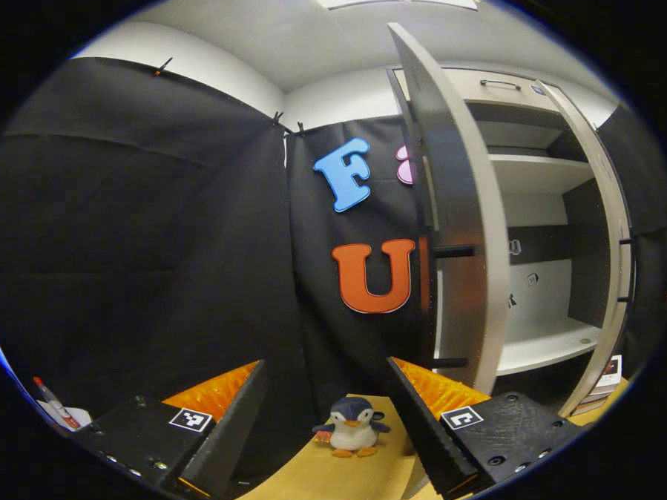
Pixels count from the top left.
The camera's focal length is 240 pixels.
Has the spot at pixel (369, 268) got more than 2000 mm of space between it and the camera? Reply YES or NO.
NO.
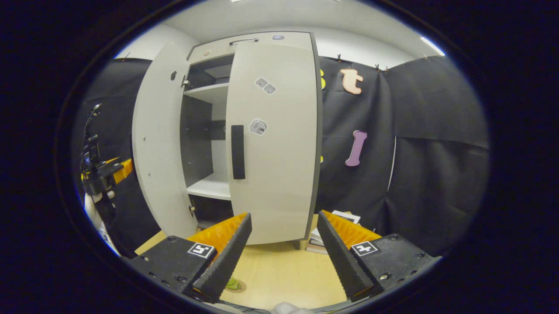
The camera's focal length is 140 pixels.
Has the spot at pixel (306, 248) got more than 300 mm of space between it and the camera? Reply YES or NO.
YES.
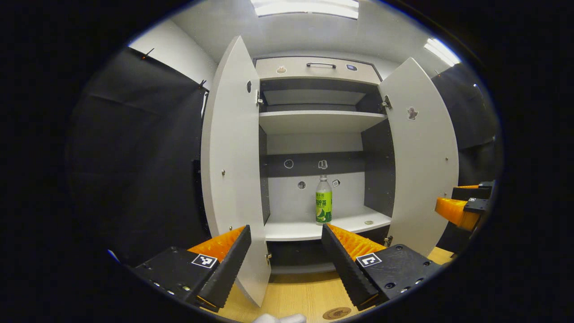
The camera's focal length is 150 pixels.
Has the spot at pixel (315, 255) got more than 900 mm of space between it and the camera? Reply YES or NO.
NO.
